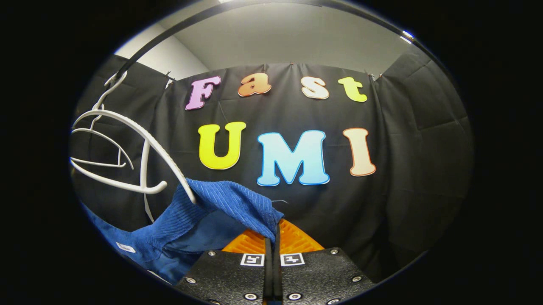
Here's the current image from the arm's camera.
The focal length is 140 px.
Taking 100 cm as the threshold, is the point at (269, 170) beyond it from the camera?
No.
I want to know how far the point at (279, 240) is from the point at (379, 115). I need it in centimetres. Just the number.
92.4
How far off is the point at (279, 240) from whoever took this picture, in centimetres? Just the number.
8.9
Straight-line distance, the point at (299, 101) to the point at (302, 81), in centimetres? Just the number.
19.9
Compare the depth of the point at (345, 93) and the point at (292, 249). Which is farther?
point at (345, 93)
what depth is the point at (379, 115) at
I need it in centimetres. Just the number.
62.1
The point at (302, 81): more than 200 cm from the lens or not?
No.
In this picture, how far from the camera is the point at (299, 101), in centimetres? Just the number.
70.0
